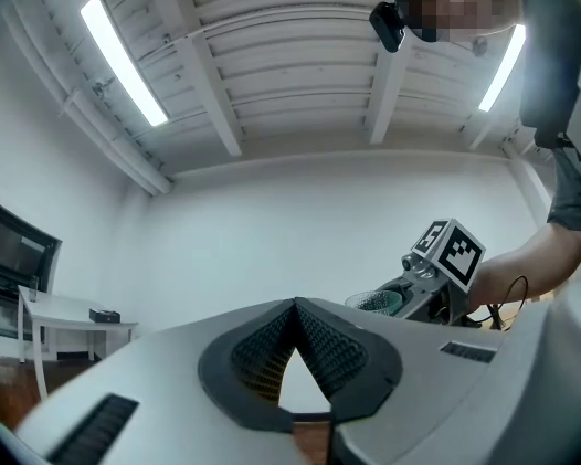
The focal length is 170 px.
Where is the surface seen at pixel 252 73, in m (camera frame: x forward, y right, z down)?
(1.022, -0.338, -1.334)

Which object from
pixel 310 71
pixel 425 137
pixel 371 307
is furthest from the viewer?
pixel 425 137

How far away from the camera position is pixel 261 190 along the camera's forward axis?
1.698m

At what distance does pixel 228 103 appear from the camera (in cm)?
120.8

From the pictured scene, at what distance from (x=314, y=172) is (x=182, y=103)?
1557 mm

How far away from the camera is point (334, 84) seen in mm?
1116

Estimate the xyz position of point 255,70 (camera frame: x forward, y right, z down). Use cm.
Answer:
(99.7, -30.6, -134.5)

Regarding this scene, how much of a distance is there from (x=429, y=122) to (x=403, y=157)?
60.7 centimetres

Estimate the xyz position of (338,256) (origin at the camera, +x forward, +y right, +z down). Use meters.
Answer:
(1.374, 0.401, 0.210)

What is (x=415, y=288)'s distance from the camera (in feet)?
0.678

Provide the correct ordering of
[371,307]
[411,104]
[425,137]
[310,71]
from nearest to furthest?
[371,307] → [310,71] → [411,104] → [425,137]

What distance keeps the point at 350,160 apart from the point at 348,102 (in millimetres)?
608

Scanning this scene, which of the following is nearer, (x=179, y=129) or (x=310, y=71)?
(x=310, y=71)

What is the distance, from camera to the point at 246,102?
1.272 meters

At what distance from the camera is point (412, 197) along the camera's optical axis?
139.6cm

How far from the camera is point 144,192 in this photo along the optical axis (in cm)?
181.5

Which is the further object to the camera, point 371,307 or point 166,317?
point 166,317

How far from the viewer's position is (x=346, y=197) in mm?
1516

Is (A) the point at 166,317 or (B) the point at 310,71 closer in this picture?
(B) the point at 310,71

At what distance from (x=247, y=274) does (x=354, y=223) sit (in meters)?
1.042

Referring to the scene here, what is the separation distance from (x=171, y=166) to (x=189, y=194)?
0.653 m

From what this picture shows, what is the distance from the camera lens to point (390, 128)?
1528mm

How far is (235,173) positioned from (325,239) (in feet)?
4.134
